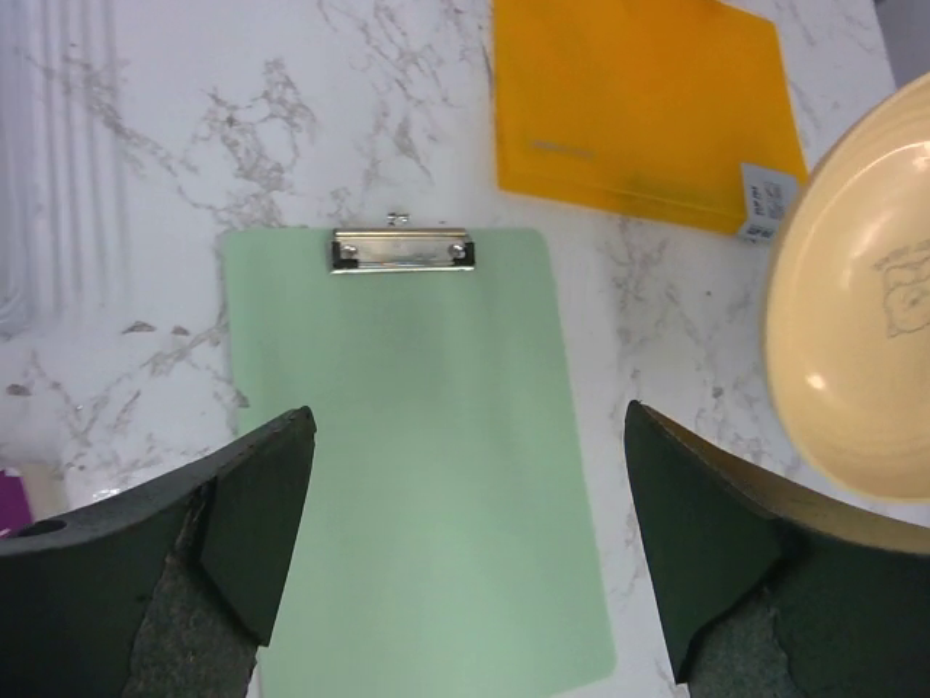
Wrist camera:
| the yellow plate at pixel column 847, row 304 forward separation from fingertips along the gripper's pointing direction | 100 millimeters. |
| the yellow plate at pixel column 847, row 304 lateral side relative to the gripper | Right. |
